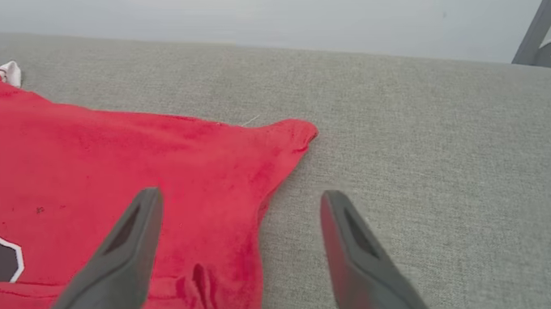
1. Along the viewing direction, how far away is the spot at pixel [392, 177]?
a: 50.4 cm
b: 27.0 cm
b
2. Along the viewing direction, how far away is the spot at pixel [172, 124]?
a: 29.0 cm
b: 14.2 cm
a
3. Along the viewing direction, how far away is the spot at pixel [248, 72]?
a: 19.2 cm
b: 35.7 cm
b
4. Along the viewing direction, how far away is the spot at pixel [296, 118]?
a: 14.4 cm
b: 29.0 cm
c: 58.7 cm
d: 118.7 cm
b
5. Along the viewing direction, how far away is the spot at pixel [307, 98]?
a: 32.6 cm
b: 16.6 cm
a
6. Along the viewing direction, how far away is the spot at pixel [207, 191]?
a: 50.8 cm
b: 25.4 cm
b
7. How far from the camera would you say the spot at pixel [148, 229] is?
a: 44.0 cm
b: 95.8 cm
c: 9.3 cm
d: 20.2 cm
c
8. Please give distance of the spot at pixel [248, 72] from the spot at pixel [172, 124].
a: 17.9 cm
b: 9.9 cm
c: 3.1 cm
d: 5.5 cm
b
